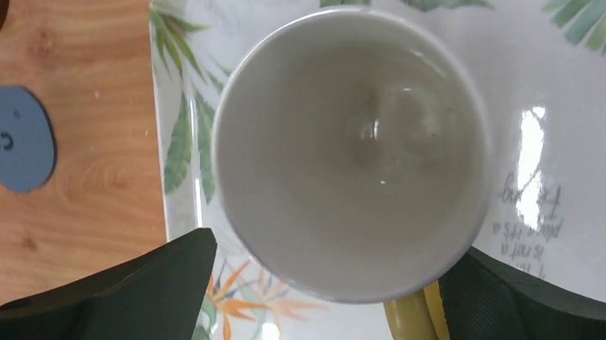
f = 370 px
How far forward of the tool tip is the blue coaster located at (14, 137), along the tool axis in cm?
The approach depth from the fingertips to the blue coaster is about 13.9 centimetres.
You're trying to reach the blue coaster. Move left or right?
For alignment with the blue coaster, the direction of travel is left.
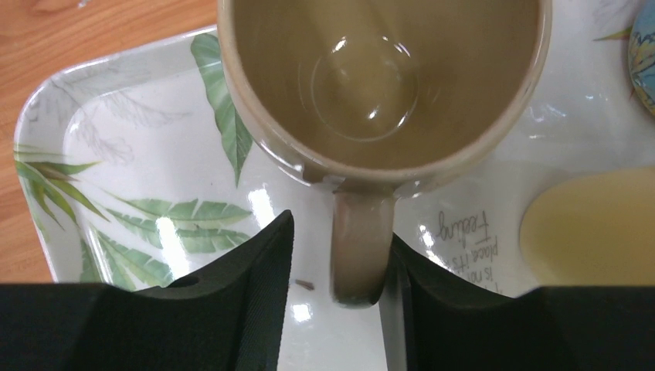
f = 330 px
How far forward of the tool tip is the beige mug located at (386, 77), along the tool axis in cm?
The approach depth from the fingertips to the beige mug located at (386, 77) is about 5.9 centimetres.
You're trying to reach the beige mug located at (386, 77). Move left or right?
For alignment with the beige mug located at (386, 77), the direction of travel is right.
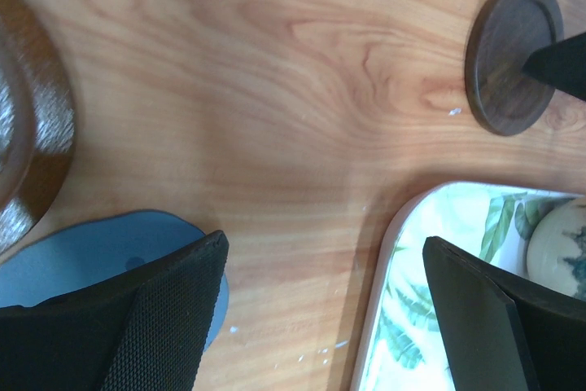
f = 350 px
You're trying to reach the grey-blue coaster located at (94, 253). Move left or right?
For alignment with the grey-blue coaster located at (94, 253), the direction of travel is left.
